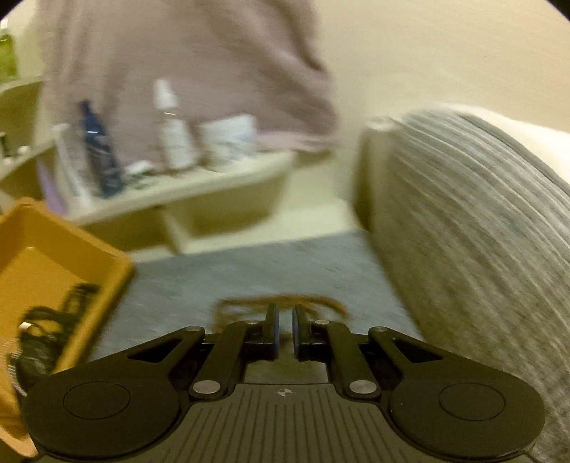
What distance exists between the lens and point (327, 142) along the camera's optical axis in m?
0.33

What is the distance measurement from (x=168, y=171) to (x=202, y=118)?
94 mm

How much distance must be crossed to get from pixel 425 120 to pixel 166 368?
26.6cm

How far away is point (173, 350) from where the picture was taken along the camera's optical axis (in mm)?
70

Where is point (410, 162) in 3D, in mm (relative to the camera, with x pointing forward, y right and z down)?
(207, 111, -74)

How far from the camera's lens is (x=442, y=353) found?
0.07 meters

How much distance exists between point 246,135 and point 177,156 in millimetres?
93

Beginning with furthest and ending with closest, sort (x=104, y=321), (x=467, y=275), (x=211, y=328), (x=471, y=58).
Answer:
(x=471, y=58) > (x=104, y=321) > (x=211, y=328) > (x=467, y=275)

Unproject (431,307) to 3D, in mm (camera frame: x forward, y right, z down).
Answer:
(170, 107, 45)

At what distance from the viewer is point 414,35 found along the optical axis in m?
0.28

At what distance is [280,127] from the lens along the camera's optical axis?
32.6 cm

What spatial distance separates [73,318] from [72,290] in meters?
0.06

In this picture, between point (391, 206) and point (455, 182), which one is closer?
point (455, 182)

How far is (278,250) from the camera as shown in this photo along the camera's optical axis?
312 millimetres

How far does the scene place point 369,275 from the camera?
0.25 meters

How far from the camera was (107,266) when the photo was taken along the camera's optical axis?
0.29 m

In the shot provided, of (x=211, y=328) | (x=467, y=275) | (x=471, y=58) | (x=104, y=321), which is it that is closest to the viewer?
(x=467, y=275)

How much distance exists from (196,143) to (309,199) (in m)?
0.18

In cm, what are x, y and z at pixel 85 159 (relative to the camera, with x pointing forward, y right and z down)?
(31.4, -31.1, -13.6)

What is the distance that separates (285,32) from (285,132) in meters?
0.14

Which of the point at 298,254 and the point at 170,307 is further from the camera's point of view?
the point at 298,254

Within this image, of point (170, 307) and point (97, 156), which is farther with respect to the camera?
point (97, 156)

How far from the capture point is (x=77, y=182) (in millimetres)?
304
